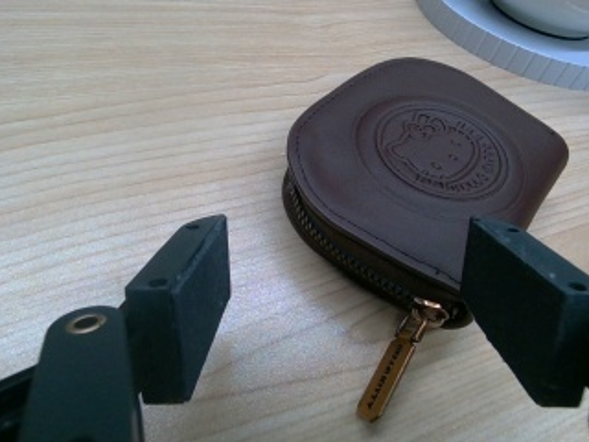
### Camera-to-point at (507, 170) range in cm? Use a full sentence.
In camera coordinates, the point at (507, 170) has a depth of 14.1 cm.

### how far away is the point at (334, 39) from the point at (54, 52)
[cm] Use a full sentence.
The estimated distance from the point at (334, 39) to the point at (54, 52) is 14.4 cm.

### depth of the point at (422, 271)
[cm] Use a full sentence.
From the viewpoint of this photo, the point at (422, 271) is 11.5 cm away.

